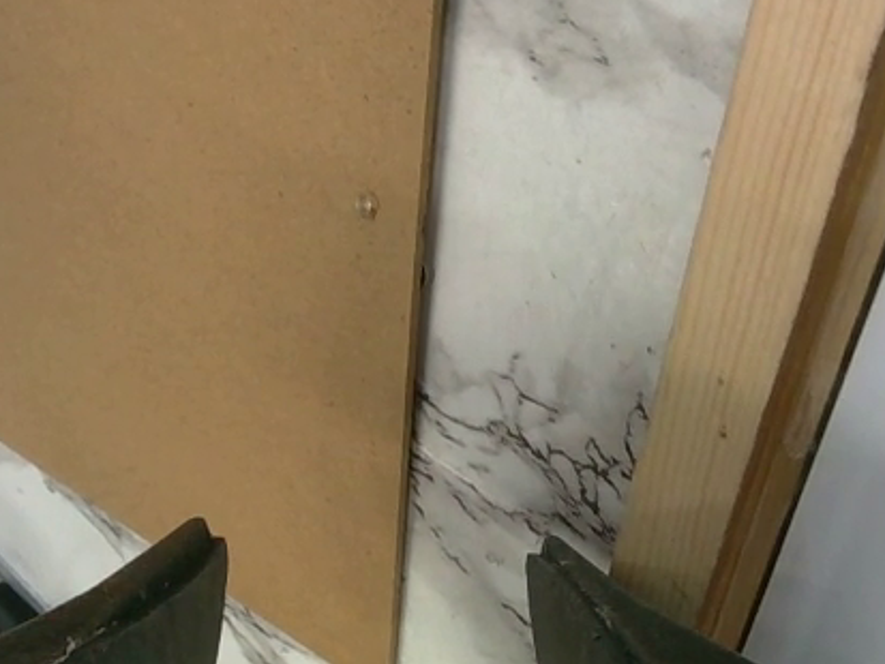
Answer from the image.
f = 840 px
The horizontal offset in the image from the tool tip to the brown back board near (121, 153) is 6.4 centimetres left.
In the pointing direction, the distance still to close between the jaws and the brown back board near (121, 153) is 10.8 centimetres.
